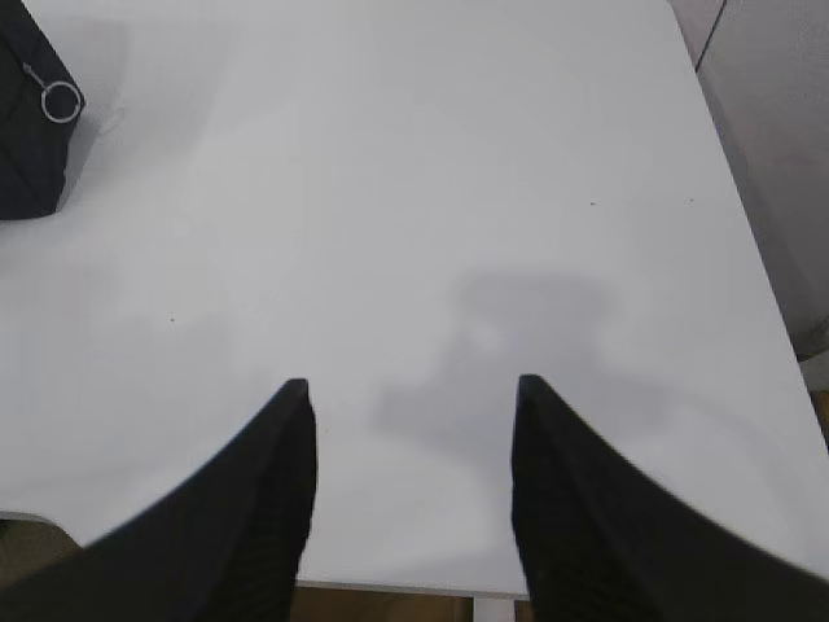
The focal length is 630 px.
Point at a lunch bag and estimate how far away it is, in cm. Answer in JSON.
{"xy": [26, 128], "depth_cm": 43.1}
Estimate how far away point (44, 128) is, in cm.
45.0
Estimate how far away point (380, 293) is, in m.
0.430
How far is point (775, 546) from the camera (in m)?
0.338
